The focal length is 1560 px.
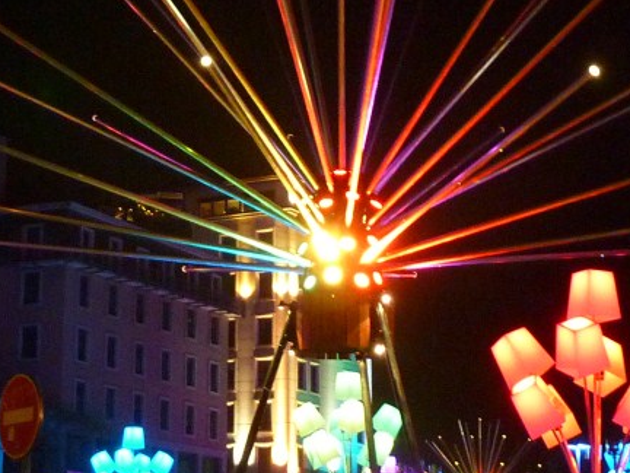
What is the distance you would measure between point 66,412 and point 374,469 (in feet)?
156

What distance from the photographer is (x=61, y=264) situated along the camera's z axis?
65716 millimetres

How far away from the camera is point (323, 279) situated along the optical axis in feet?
61.2

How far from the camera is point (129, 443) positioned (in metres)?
47.4

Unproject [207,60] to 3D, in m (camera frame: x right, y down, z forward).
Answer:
(-1.15, -1.89, 16.78)

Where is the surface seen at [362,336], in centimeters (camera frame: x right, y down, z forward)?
(55, 118, 1875)

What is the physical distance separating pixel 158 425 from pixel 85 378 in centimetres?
640

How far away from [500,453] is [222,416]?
13.7 metres

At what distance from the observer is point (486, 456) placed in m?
73.3

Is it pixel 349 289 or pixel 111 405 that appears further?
pixel 111 405

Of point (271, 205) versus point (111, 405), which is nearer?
point (271, 205)

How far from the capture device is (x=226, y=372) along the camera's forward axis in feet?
258

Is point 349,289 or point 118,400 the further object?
point 118,400

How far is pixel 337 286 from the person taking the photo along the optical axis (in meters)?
18.6

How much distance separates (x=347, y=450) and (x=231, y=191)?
1055 centimetres

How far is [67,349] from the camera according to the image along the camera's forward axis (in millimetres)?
65359

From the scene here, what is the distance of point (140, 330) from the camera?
7118cm

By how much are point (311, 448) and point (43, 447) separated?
102ft

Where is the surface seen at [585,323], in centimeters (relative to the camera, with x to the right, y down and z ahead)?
(358, 115, 2138)

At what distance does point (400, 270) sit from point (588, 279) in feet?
11.1

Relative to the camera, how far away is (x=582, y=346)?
2133 cm
